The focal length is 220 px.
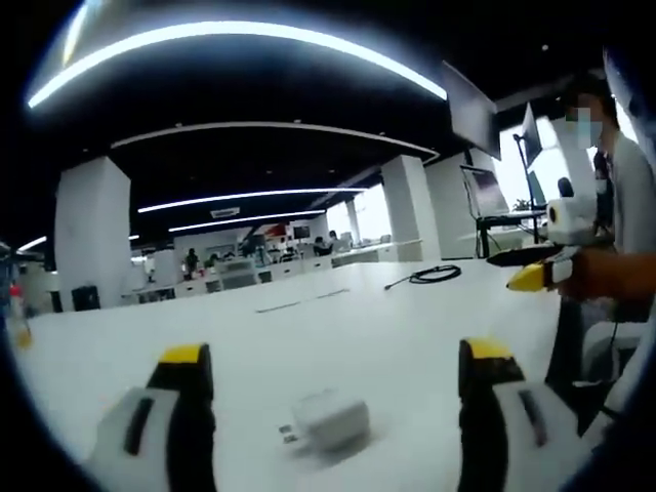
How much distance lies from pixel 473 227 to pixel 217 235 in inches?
272.50

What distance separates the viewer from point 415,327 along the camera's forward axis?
0.980ft

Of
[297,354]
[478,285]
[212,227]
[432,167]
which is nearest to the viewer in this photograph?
[297,354]

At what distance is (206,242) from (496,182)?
21.823ft

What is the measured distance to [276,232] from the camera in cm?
641.0

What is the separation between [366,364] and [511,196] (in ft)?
16.352

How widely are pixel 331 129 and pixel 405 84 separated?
4.631 feet

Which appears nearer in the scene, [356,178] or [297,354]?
[297,354]

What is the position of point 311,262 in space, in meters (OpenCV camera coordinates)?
(-0.282, 0.235, 2.881)

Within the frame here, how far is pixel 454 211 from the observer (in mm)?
4707

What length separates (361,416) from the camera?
113 mm

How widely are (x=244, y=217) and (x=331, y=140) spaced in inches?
138.84

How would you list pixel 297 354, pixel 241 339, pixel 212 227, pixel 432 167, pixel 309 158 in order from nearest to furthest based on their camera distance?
pixel 297 354 → pixel 241 339 → pixel 309 158 → pixel 432 167 → pixel 212 227

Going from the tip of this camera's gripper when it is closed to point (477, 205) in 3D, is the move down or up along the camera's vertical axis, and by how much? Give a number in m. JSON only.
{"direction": "up", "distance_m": 0.213}

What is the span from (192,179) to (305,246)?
9.146 ft

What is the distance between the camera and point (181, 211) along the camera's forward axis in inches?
188.47

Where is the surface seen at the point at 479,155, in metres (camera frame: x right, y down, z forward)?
(3.390, -2.076, 3.798)

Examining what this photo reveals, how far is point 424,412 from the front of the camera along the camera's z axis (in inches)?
4.84

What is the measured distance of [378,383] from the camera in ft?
0.598

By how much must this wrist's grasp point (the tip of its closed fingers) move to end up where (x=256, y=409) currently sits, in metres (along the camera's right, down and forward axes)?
(-0.071, 0.110, 0.032)

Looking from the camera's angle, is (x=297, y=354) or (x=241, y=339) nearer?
(x=297, y=354)

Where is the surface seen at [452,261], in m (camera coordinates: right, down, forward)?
(0.483, 0.066, 0.767)

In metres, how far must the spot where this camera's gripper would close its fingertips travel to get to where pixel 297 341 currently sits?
0.235

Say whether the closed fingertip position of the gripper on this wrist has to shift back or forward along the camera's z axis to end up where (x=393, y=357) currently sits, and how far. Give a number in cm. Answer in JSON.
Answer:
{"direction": "forward", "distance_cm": 10.4}

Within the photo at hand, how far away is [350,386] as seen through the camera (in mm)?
187

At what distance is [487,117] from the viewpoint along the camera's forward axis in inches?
29.55

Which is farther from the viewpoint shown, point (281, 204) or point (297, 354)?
point (281, 204)
